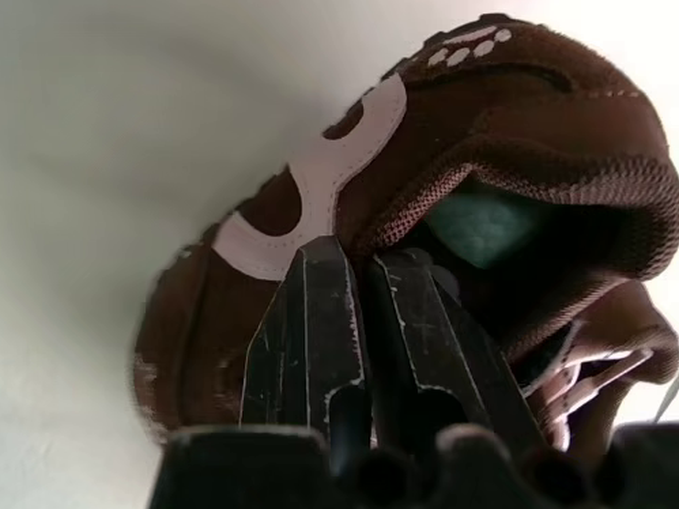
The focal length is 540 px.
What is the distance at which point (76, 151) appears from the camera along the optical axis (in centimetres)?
12.5

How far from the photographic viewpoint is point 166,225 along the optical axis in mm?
140

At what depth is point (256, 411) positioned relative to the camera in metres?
0.064

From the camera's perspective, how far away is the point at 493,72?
3.79 inches

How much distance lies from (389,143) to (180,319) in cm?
6.4

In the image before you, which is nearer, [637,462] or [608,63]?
[637,462]

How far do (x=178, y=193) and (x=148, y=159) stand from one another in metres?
0.012

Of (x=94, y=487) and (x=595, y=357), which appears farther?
(x=94, y=487)

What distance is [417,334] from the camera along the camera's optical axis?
7.3 centimetres

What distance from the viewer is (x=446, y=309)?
0.083 metres

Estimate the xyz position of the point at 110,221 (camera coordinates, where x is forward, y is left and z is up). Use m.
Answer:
(0.134, 0.058, 0.009)

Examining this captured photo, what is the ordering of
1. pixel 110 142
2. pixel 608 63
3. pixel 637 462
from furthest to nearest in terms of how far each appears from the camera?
pixel 110 142 > pixel 608 63 > pixel 637 462

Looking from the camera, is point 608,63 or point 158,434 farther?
point 158,434

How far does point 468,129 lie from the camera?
9.3 centimetres

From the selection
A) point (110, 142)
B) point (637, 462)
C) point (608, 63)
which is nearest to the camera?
point (637, 462)

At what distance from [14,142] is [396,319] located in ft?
0.330

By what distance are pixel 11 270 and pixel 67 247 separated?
0.048ft

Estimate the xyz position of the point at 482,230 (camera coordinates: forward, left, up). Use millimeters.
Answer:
(109, -29, 5)

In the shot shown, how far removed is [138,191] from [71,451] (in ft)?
0.270

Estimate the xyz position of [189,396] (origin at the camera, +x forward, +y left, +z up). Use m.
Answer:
(0.128, 0.036, -0.034)

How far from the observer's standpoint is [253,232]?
0.386 feet

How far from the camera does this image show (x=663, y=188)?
8.3 cm

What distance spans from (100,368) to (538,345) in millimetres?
114
